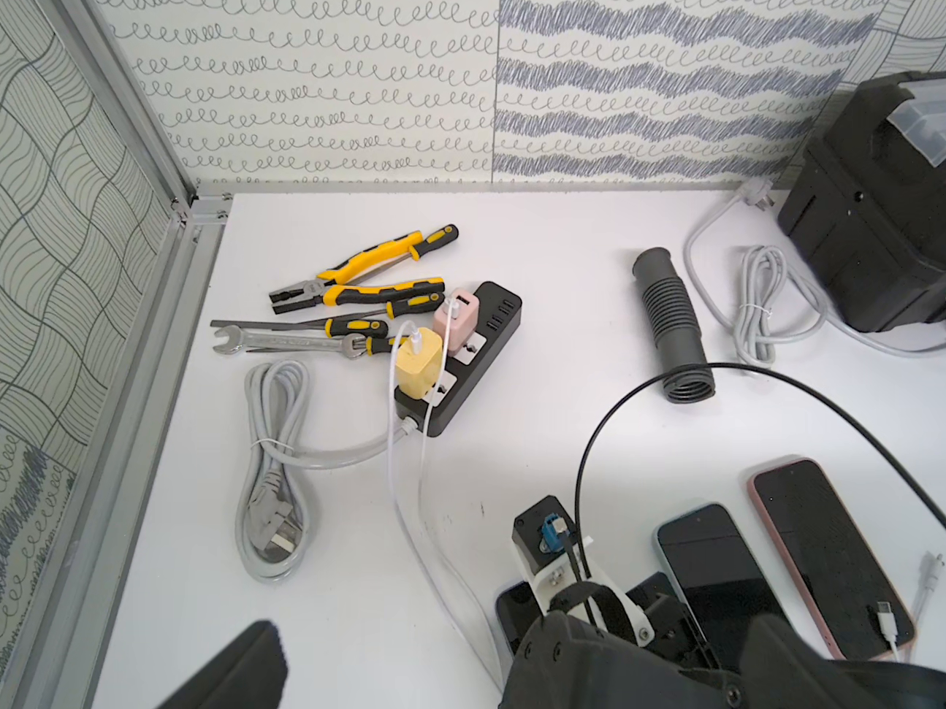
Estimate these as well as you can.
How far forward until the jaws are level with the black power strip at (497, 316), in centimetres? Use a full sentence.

Projected onto the approach axis, the distance from the fingertips to the black power strip at (497, 316) comes to 39.5 cm.

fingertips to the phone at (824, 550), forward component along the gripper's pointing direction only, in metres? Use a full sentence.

Counting only the direction the gripper points, the phone at (824, 550) is ahead of the jaw tips by 0.242 m.

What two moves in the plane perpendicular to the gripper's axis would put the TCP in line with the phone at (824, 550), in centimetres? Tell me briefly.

Go 26.0 cm to the right and 22.8 cm down.

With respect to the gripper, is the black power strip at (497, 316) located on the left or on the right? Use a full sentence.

In the photo, the black power strip at (497, 316) is found to the left of the gripper.

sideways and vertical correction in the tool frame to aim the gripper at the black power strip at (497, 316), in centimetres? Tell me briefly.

Move 1.7 cm to the left and 9.0 cm down.

